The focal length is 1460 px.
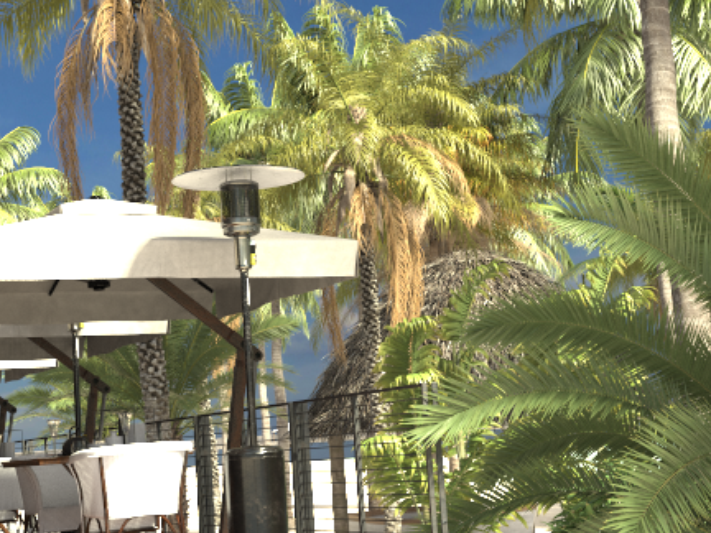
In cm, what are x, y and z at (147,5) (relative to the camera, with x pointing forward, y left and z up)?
(2307, 327, 411)

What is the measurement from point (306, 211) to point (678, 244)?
3501 centimetres

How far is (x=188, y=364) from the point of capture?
24.2 metres

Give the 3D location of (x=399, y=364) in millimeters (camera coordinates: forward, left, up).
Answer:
(17251, -520, -1155)

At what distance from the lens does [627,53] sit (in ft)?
102

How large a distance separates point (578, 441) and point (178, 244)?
9.57 ft

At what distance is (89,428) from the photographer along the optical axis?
1228 centimetres

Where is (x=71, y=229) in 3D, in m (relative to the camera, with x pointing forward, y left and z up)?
(8.12, 1.56, 0.21)

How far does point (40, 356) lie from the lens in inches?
528

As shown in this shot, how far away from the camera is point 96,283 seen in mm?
8957

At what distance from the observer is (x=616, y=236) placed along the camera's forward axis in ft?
24.0

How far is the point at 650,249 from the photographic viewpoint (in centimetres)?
742

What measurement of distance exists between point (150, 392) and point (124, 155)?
370 cm

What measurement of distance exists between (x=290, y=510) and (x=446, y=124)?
1945cm

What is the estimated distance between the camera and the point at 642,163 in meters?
8.47

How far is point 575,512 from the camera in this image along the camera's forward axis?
14263mm

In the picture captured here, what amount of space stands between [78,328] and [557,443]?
3580 mm
